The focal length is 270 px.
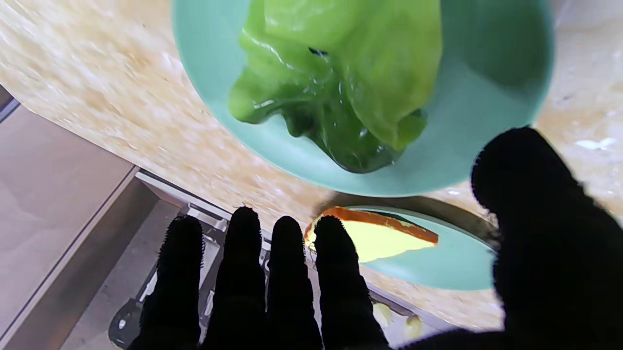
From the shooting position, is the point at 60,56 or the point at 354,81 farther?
the point at 60,56

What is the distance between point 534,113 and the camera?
111 millimetres

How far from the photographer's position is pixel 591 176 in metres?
0.146

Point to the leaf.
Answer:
(336,78)

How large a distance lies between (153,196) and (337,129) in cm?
40.7

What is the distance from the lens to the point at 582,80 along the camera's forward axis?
110mm

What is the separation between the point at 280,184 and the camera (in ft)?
1.017

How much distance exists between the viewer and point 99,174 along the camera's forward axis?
1.419 feet

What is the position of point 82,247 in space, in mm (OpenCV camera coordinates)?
(-319, 109, 386)

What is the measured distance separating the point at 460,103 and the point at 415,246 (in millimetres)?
183

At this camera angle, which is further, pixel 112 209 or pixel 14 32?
pixel 112 209

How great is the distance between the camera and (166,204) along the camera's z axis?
45.0 cm

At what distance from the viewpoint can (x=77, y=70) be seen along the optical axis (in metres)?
0.272

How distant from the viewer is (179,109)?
25.6cm

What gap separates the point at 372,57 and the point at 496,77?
0.054 meters

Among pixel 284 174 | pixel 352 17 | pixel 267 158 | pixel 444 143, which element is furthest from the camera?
pixel 284 174

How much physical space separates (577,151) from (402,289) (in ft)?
1.436

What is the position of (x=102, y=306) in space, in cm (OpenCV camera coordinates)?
(-27.8, 18.9, 37.1)
